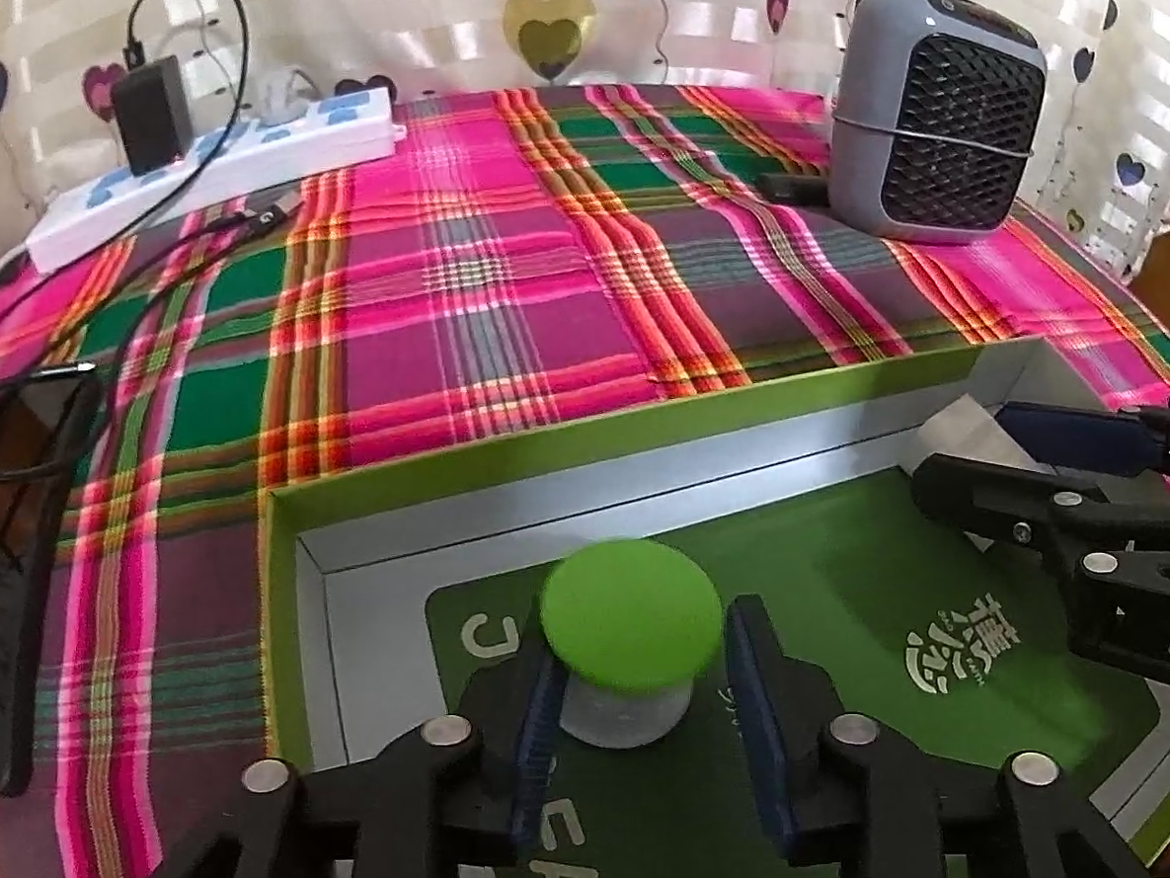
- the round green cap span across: 0.033 m
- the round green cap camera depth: 0.107 m
